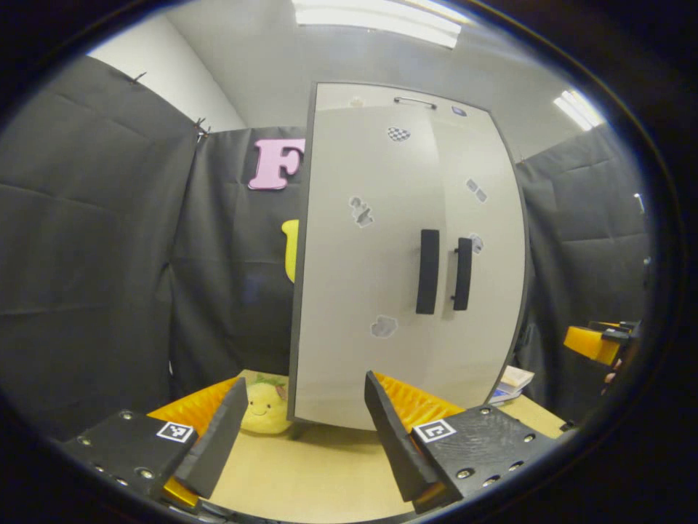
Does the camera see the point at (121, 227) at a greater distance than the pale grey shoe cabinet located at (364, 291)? yes
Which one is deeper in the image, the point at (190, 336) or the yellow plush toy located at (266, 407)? point at (190, 336)
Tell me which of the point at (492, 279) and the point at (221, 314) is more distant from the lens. point at (221, 314)
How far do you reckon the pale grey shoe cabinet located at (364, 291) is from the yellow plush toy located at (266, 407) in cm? 48.3
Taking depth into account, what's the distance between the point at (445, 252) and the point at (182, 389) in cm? 127.1
